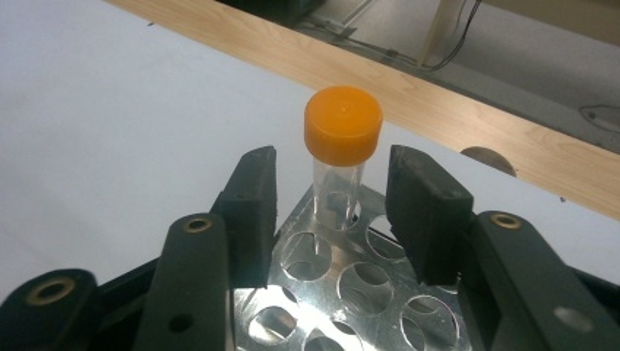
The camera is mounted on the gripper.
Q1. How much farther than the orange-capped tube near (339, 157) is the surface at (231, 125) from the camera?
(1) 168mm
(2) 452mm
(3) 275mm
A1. 1

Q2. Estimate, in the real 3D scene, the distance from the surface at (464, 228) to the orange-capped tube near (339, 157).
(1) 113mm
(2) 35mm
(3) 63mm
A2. 2

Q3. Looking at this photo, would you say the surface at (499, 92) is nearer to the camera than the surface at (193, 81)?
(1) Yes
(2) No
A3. 2

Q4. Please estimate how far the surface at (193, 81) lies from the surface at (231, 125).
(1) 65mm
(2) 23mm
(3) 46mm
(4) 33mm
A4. 1

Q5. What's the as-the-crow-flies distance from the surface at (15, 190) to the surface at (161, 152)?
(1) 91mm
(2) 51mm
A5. 1

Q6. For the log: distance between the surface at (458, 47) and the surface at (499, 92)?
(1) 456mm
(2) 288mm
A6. 2

